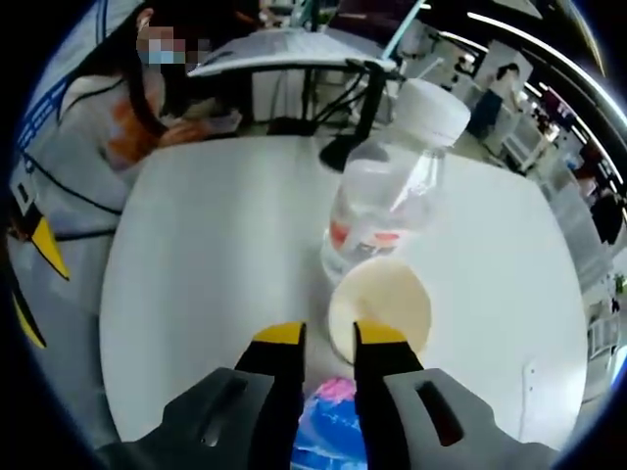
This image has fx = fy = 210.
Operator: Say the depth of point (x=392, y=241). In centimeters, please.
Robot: 11.2 centimeters
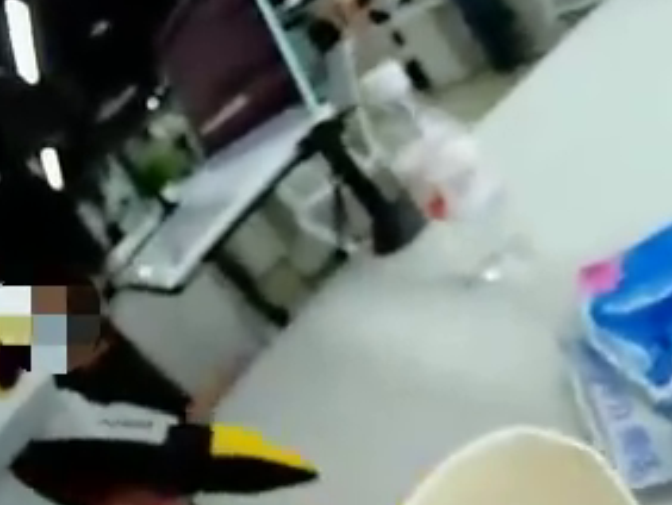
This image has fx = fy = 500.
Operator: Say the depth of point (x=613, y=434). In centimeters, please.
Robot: 18.5 centimeters
